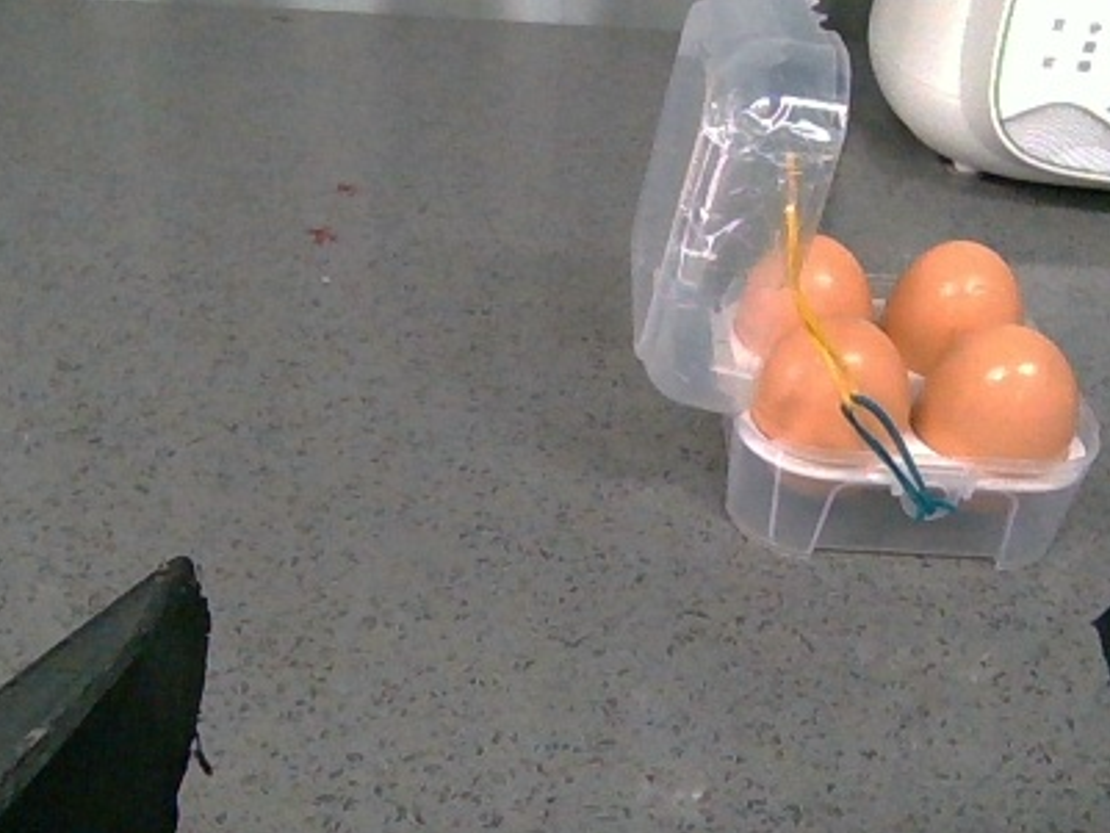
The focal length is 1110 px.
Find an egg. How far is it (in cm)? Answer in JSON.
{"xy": [997, 399], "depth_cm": 29.0}
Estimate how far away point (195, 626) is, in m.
0.098
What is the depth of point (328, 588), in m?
0.290
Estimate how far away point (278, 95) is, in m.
0.624
